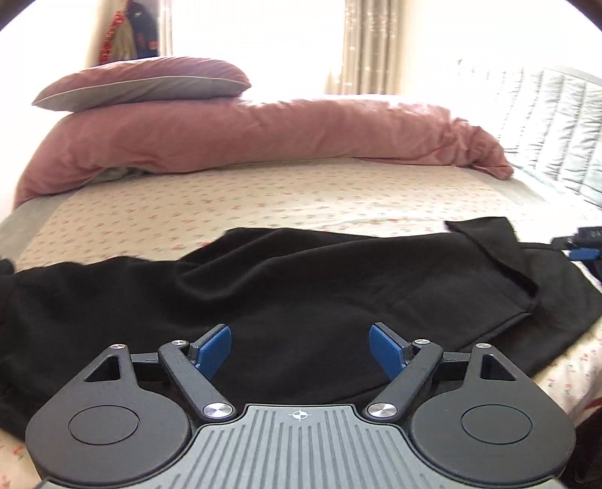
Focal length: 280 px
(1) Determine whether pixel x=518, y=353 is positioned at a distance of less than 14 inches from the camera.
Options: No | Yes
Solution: Yes
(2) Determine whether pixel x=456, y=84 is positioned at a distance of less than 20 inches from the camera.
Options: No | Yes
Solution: No
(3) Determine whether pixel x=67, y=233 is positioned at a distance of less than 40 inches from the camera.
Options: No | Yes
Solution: Yes
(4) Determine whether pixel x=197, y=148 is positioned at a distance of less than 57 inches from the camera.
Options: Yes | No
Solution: Yes
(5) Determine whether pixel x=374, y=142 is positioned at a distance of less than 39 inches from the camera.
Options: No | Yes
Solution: Yes
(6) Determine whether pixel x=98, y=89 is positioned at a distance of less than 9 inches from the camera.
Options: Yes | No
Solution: No
